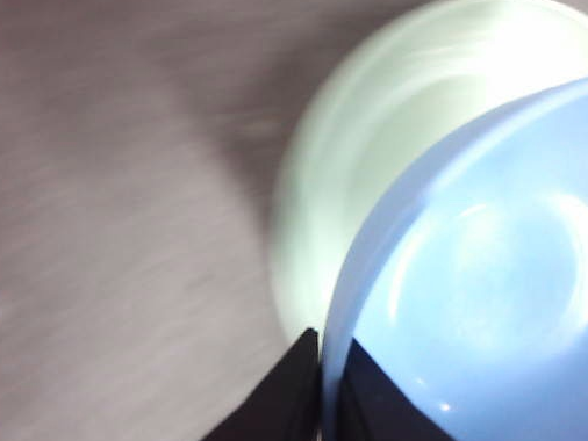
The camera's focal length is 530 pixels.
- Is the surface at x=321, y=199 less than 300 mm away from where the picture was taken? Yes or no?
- Yes.
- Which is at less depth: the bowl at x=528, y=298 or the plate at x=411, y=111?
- The bowl sits closer.
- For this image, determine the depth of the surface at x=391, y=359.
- I'd say 162 mm.
